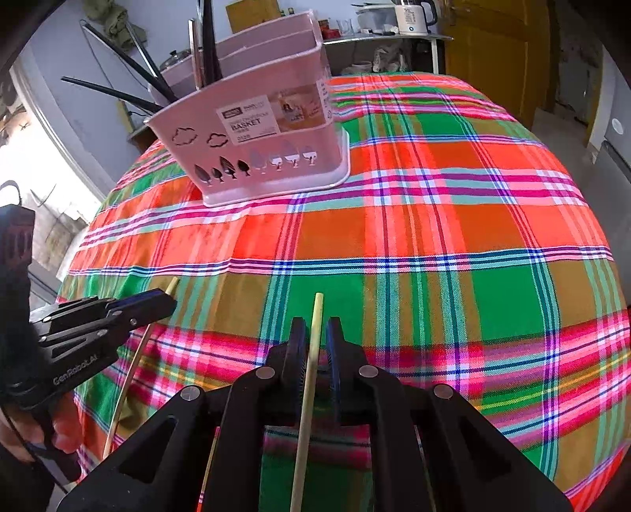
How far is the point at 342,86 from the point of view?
336mm

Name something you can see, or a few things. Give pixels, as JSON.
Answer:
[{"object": "kettle", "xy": [409, 15]}]

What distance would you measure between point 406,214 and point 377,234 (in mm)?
25

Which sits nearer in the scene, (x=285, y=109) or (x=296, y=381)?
(x=296, y=381)

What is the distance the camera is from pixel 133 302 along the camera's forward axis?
137mm

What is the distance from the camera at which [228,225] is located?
0.194 m

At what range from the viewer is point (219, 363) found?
132 mm

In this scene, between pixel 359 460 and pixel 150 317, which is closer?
pixel 359 460

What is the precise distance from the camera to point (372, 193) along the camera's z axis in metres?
0.171

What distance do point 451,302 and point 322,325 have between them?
0.073 metres

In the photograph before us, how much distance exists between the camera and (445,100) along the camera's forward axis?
0.216 meters

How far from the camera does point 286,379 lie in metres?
0.077

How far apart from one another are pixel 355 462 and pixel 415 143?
243 mm

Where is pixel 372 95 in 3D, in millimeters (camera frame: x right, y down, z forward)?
(75, -215, 248)

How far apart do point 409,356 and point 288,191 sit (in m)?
0.153

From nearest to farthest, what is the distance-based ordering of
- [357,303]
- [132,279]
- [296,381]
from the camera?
[296,381] → [357,303] → [132,279]

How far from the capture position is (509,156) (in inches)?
5.96

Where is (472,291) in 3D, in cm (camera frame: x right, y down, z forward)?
(8.8, 1.5, 11.3)
